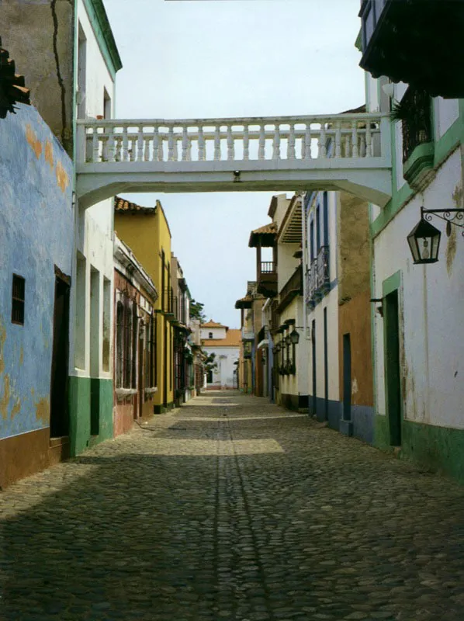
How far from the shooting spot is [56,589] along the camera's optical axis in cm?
444

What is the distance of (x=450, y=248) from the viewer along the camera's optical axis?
28.4ft

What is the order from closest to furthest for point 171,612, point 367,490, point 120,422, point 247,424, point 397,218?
1. point 171,612
2. point 367,490
3. point 397,218
4. point 120,422
5. point 247,424

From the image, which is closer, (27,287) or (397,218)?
(27,287)

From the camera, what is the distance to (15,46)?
11.9 meters

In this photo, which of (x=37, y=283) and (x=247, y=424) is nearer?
(x=37, y=283)

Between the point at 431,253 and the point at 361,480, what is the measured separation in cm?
263

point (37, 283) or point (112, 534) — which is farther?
point (37, 283)

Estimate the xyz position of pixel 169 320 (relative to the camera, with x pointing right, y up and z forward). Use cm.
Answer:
(-235, -39, 3169)

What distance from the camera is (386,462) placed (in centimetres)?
1102

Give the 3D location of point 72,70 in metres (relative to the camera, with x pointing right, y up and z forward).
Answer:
(-2.29, 3.45, 12.09)

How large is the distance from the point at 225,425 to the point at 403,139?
10981 mm

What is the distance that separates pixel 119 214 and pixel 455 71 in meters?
21.3

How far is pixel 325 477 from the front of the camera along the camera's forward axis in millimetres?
9453

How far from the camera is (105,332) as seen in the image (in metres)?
15.2

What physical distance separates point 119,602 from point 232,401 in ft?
131

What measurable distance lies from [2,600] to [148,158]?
377 inches

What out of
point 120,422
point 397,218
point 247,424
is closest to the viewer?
point 397,218

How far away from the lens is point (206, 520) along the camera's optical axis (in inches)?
264

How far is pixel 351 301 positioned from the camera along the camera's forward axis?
15.9 m

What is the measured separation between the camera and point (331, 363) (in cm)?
1891

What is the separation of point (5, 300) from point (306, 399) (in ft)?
63.2

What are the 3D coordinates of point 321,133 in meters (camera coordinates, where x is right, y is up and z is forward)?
(1.37, 2.70, 12.85)
